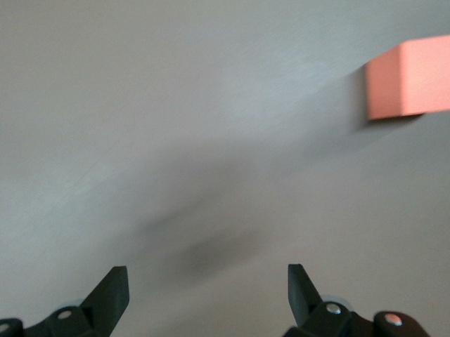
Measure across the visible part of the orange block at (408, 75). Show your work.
Real span ≈ 6.0 cm
Opposite edges: (405, 41), (413, 114)
Span in the image = √((413 - 405)² + (114 - 41)²) = 73 px
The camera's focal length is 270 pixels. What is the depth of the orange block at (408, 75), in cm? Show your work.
Depth = focal length · real span / span in the image = 270 · 6.0 / 73 = 22.2 cm
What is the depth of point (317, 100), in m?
0.289
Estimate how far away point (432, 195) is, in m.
0.296
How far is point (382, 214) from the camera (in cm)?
30.2
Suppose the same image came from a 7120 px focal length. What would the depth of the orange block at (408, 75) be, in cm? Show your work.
Depth = focal length · real span / span in the image = 7120 · 6.0 / 73 = 585.2 cm
